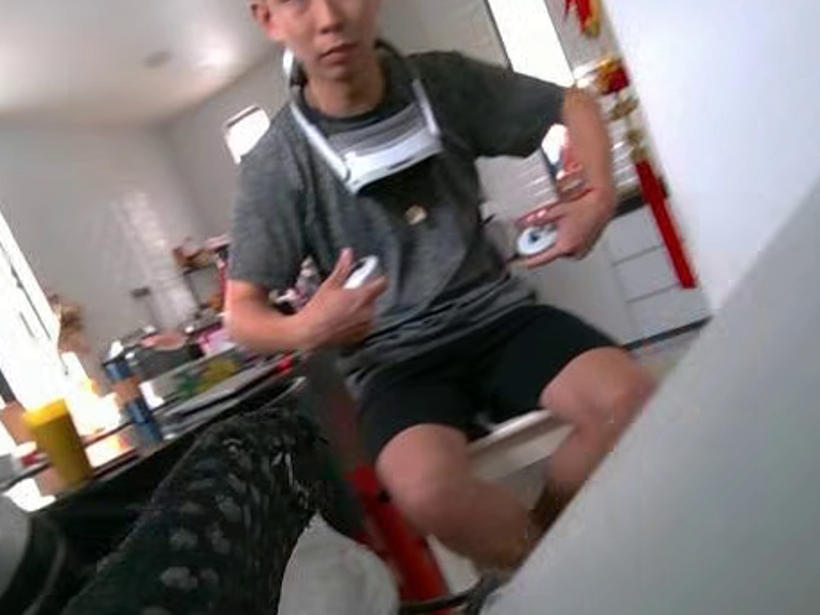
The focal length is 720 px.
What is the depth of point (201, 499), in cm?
7.4
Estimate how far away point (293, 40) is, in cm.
96.4
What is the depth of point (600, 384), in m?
0.975
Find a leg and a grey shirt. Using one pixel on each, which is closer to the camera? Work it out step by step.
Leg: at (474, 519), depth ≈ 93.2 cm
Grey shirt: at (415, 219), depth ≈ 106.6 cm
Comparison: 93.2 < 106.6
Closer to the camera: leg
